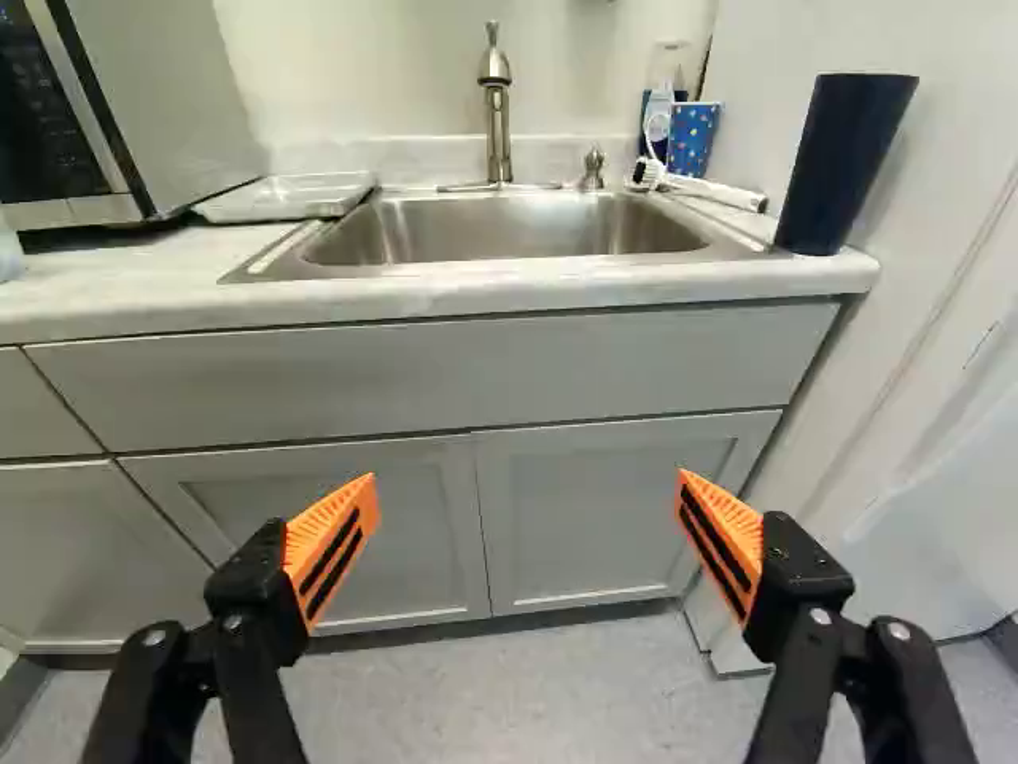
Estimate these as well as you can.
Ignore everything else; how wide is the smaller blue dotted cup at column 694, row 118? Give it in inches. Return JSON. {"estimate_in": 3.0}
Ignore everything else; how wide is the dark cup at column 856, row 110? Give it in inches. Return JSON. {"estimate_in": 3.2}
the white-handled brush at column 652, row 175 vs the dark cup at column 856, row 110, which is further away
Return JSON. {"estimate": "white-handled brush"}
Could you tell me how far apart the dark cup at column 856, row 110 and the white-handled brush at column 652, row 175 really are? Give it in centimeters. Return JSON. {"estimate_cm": 42.3}
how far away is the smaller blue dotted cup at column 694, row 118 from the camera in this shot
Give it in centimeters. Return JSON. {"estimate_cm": 68.9}
